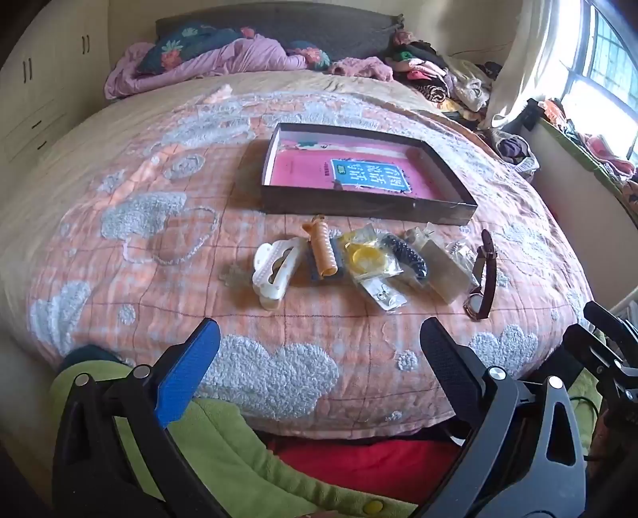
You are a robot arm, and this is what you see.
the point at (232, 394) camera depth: 18.7 cm
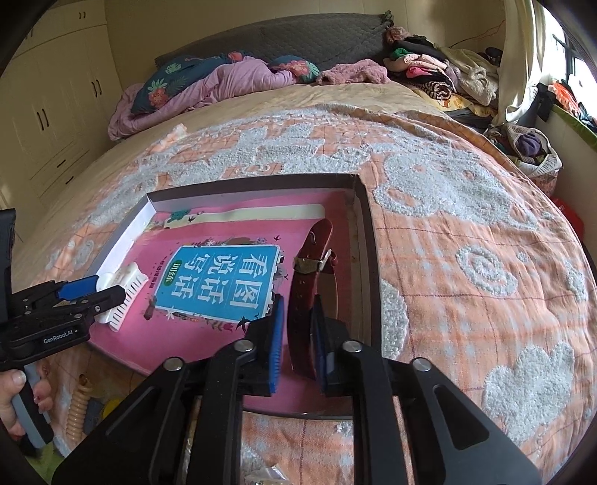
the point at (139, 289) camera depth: 20.0 cm
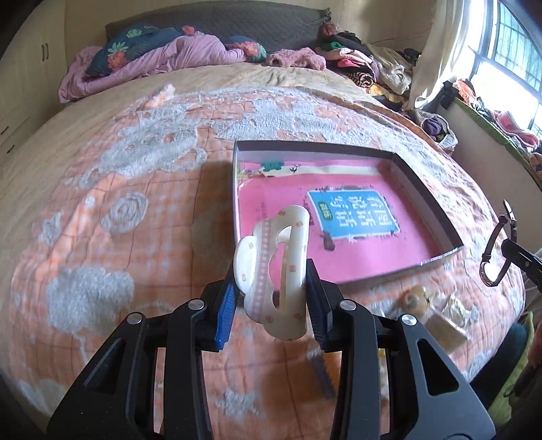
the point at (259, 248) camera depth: 11.1 cm
